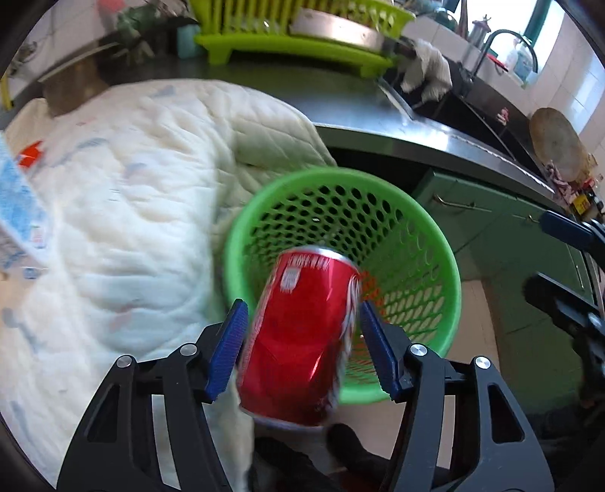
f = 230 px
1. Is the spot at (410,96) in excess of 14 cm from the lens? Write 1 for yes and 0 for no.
1
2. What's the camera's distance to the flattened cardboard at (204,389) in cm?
flattened cardboard not visible
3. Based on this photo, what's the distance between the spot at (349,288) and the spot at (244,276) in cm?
11.2 cm
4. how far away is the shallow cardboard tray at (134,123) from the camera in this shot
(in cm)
not visible
